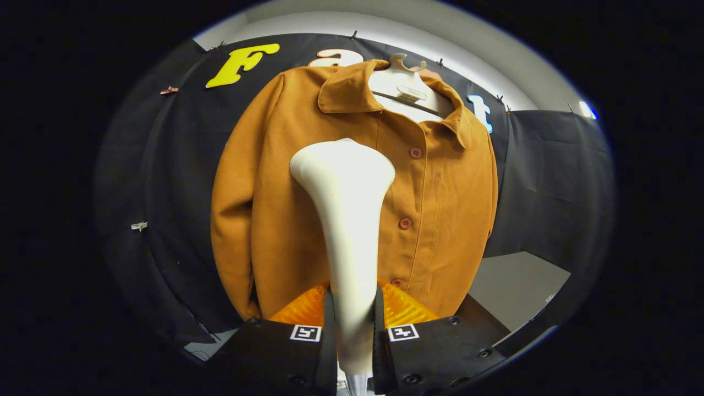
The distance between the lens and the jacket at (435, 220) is 220 millimetres.
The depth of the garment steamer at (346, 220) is 115 millimetres.
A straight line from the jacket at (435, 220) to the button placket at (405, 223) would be 46 millimetres long.
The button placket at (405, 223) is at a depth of 210 millimetres.
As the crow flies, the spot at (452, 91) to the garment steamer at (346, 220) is 282 millimetres.
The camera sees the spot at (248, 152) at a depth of 163 millimetres.
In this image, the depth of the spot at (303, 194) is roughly 174 millimetres.
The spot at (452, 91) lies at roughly 197 millimetres from the camera.
